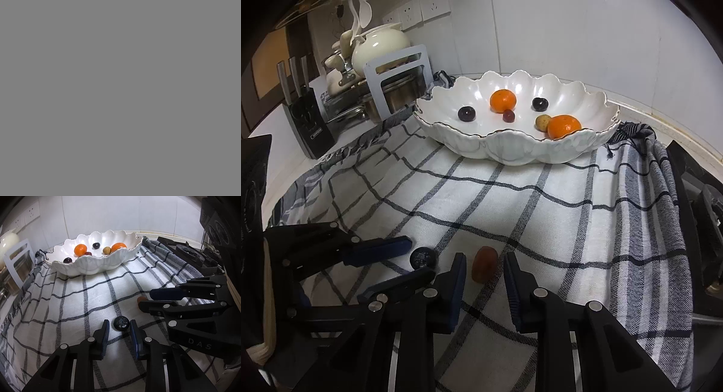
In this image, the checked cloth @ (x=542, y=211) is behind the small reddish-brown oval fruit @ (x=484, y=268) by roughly 1.4 inches.
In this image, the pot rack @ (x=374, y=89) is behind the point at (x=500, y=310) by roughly 6.1 inches.
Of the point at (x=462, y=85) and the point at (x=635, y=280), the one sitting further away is the point at (x=462, y=85).
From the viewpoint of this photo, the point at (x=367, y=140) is 12.2 inches away.
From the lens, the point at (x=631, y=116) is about 9.6 inches away.
